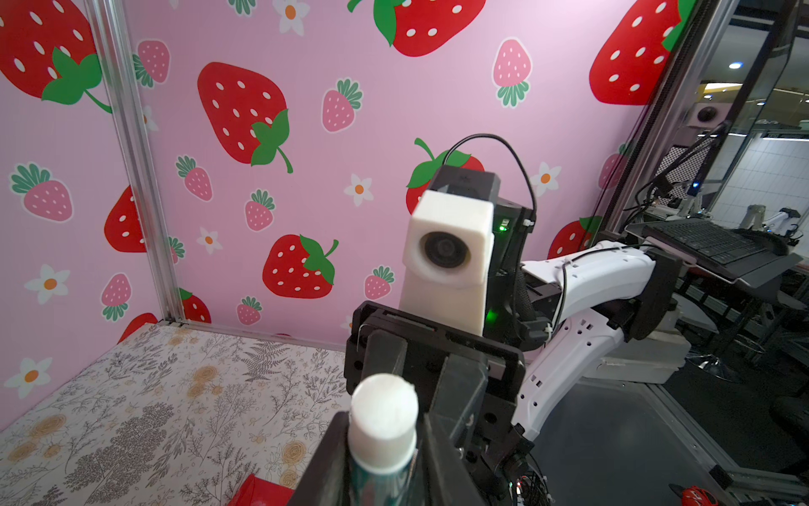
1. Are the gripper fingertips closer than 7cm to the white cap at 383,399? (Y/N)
Y.
